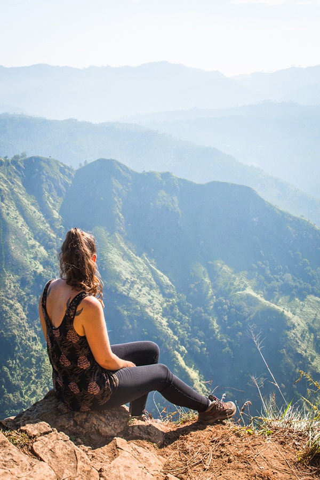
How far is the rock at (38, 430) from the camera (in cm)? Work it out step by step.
Edges: (20, 431), (50, 425)
Real span ≈ 26.9 cm
Apparent span = sqrt((50 - 20)^2 + (431 - 425)^2) = 31 px
Focal length ≈ 320 px
Distance = focal length * real span / apparent span = 320 * 26.9 / 31 = 277.7 cm
